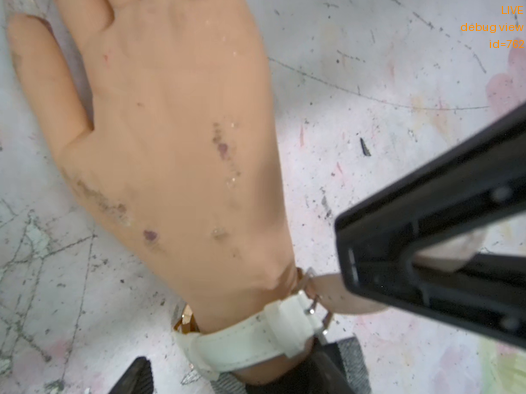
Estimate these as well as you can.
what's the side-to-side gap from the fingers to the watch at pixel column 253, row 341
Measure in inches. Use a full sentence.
The off-center distance of the watch at pixel column 253, row 341 from the gripper centerline is 0.3 inches to the right.
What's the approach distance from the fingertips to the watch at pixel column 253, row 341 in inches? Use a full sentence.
The forward offset of the watch at pixel column 253, row 341 from the gripper's fingertips along the gripper's pointing direction is 0.3 inches.
